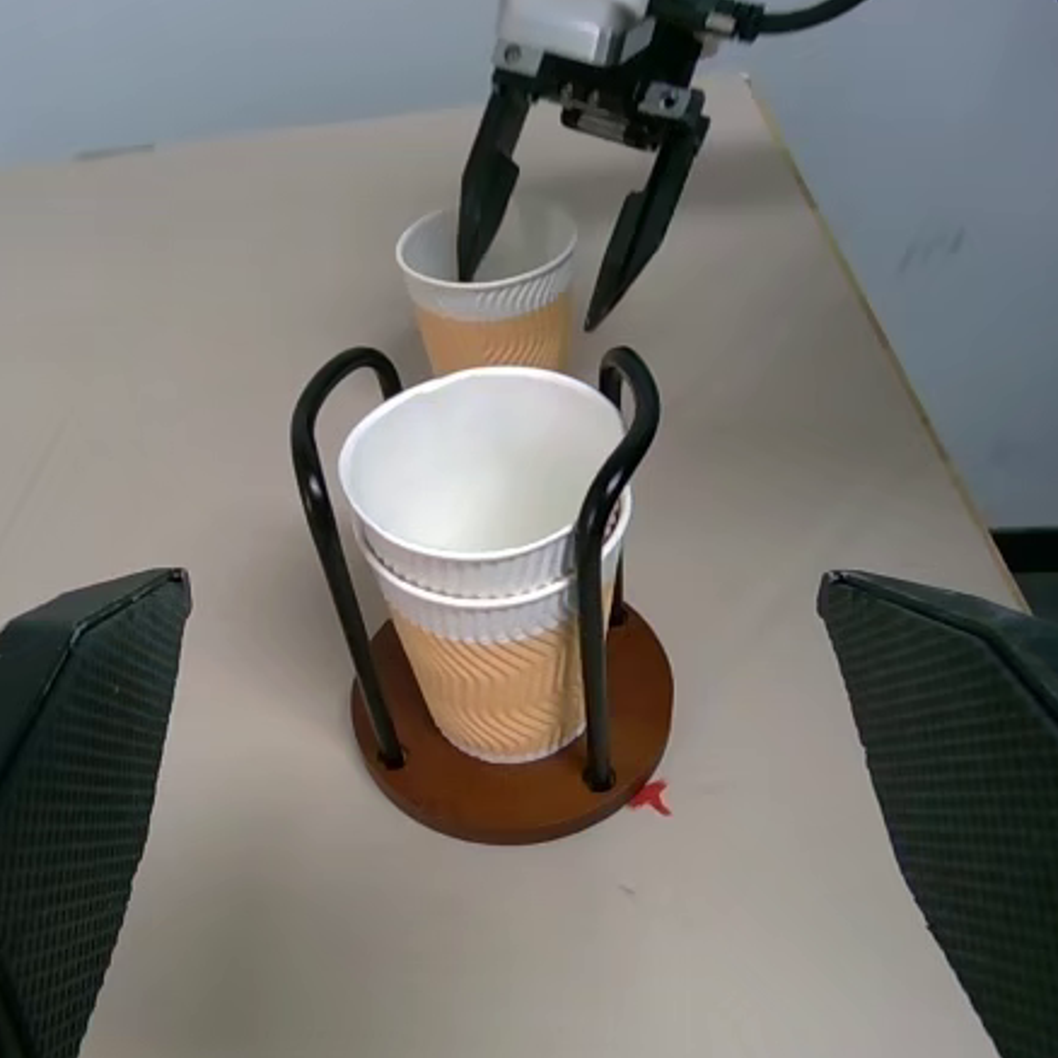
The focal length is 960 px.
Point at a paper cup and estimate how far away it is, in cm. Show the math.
Pixel: (508, 317)
Opposite edges: (408, 289), (572, 282)
Apparent span = √((572 − 408)² + (289 − 282)²) = 164 px
Physical span ≈ 6.4 cm
Distance from the camera = focal length × physical span ÷ apparent span = 960 × 6.4 ÷ 164 = 37.5 cm
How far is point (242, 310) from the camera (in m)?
0.504
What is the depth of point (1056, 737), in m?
0.066
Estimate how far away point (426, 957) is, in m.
0.253
